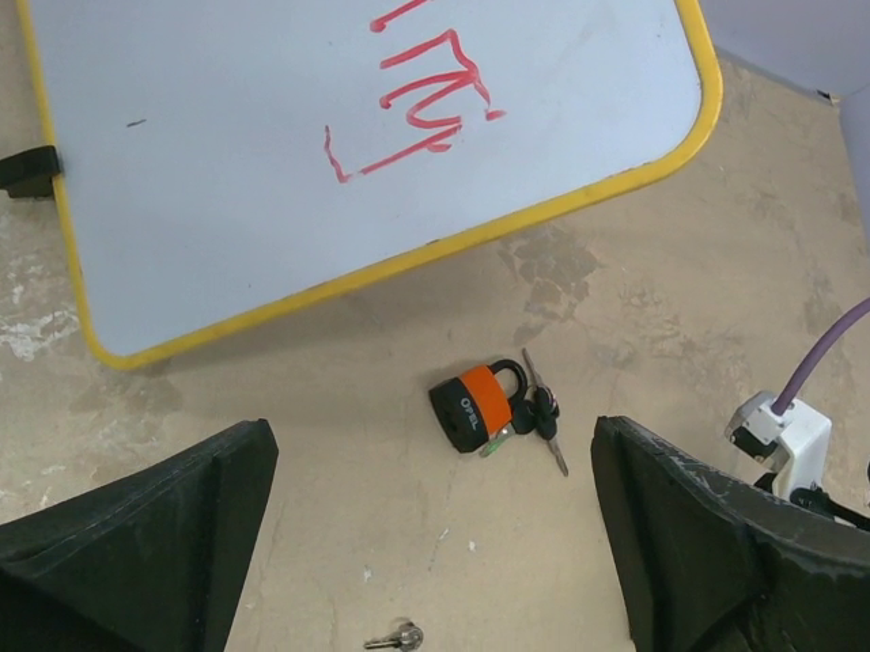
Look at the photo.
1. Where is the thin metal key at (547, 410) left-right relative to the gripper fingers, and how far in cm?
right: 6.4 centimetres
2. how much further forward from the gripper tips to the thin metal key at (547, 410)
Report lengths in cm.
15.0 centimetres
